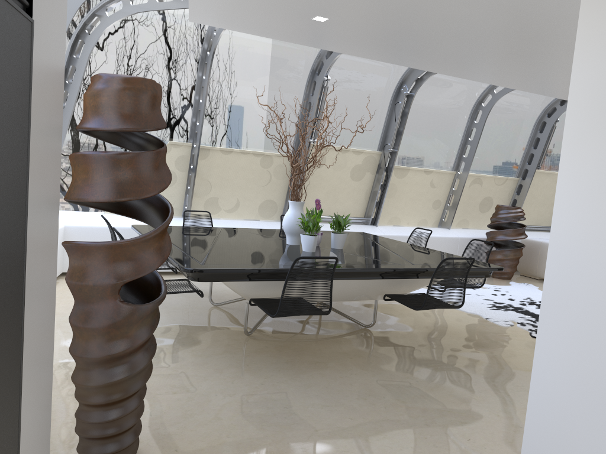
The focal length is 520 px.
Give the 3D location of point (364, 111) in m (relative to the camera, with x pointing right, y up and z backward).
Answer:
(0.92, 1.74, -7.91)

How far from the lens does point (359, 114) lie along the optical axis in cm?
790

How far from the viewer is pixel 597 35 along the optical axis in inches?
86.6

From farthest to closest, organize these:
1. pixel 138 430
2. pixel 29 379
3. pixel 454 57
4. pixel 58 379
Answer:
1. pixel 454 57
2. pixel 58 379
3. pixel 138 430
4. pixel 29 379

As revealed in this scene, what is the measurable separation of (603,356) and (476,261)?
3107 millimetres

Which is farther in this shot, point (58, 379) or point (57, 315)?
point (57, 315)

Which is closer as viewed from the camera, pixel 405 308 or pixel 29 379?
pixel 29 379

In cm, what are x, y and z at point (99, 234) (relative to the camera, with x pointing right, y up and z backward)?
(-249, -9, -641)

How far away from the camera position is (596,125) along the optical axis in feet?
7.12

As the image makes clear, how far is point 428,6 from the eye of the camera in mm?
4254

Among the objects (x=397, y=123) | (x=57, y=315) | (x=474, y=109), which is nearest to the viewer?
(x=57, y=315)

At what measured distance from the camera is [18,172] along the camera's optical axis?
133 centimetres

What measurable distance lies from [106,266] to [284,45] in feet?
17.1

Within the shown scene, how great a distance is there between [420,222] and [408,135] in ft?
5.37

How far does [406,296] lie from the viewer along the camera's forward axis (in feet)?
15.4

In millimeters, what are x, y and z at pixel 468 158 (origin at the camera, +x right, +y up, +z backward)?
(2785, 1151, -8836)

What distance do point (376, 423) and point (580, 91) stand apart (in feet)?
7.00

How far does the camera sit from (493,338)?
5.23 m

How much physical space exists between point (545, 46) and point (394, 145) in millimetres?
3196

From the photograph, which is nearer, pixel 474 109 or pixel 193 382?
pixel 193 382

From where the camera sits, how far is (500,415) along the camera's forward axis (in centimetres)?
344

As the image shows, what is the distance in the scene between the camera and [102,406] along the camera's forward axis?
241 centimetres

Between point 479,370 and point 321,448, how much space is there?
1.97m
